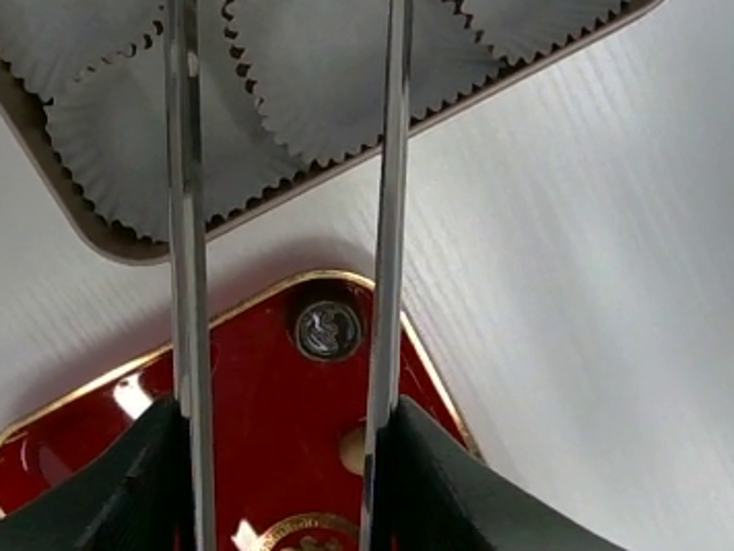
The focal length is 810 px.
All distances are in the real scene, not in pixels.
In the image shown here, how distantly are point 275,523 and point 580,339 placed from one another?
0.138 m

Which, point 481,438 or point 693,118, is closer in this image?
point 693,118

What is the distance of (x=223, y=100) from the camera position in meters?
0.259

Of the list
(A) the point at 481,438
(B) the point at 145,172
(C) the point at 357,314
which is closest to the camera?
(B) the point at 145,172

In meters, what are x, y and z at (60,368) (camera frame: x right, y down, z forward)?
(-0.114, 0.034, 0.292)

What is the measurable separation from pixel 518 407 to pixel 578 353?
0.030 m

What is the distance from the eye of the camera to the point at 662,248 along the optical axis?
0.979 feet

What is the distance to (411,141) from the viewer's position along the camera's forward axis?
0.277 meters

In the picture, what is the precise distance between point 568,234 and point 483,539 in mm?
224

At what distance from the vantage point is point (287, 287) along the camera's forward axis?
28.6cm

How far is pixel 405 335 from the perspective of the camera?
0.297m

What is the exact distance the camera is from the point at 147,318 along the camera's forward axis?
28.9 centimetres

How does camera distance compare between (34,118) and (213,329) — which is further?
(213,329)

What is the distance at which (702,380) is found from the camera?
0.317 meters

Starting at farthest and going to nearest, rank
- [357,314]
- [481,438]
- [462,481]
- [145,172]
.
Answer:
[481,438], [357,314], [145,172], [462,481]

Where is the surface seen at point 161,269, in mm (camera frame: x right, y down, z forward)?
(-73, -2, 285)

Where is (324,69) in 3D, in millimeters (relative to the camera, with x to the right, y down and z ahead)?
(-14, -65, 260)

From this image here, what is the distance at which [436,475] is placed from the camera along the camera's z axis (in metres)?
0.102

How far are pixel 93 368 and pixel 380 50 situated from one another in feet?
0.500

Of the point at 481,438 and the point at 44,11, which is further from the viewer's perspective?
the point at 481,438

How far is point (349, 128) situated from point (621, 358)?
0.137m

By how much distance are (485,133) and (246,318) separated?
0.105 meters

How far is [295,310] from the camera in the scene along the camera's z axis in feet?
0.928
